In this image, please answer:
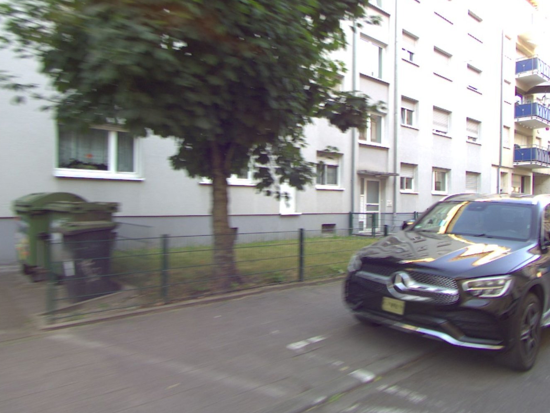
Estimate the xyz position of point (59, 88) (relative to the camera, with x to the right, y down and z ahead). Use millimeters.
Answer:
(-3123, -1642, 5842)

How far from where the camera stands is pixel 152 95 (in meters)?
4.63

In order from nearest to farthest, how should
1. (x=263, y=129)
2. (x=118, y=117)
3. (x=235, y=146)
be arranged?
1. (x=118, y=117)
2. (x=263, y=129)
3. (x=235, y=146)

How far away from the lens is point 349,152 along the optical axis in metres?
15.4

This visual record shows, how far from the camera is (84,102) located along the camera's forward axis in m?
5.52

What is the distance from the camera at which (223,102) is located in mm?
5293

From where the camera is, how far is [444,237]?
14.8 ft

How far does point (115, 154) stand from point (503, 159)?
925 inches

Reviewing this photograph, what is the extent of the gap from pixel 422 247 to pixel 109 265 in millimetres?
3928

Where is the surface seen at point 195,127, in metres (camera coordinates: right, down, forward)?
(-0.95, -0.91, 4.88)

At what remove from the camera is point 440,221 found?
6.45m

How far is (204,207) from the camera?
11.1 m

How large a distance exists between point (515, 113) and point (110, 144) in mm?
25873

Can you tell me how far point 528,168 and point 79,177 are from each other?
2930 cm

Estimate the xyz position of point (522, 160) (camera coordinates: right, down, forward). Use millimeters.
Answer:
(15809, -2864, 26542)

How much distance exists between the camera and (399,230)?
531cm

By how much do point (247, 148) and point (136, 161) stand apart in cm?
503

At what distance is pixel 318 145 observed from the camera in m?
14.3

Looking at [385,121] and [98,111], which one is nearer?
[98,111]

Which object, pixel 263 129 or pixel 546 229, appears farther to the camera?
pixel 263 129

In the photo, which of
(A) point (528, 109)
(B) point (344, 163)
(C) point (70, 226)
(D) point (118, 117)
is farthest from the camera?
(A) point (528, 109)

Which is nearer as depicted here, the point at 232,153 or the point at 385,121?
the point at 232,153

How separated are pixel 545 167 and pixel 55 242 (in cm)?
3453
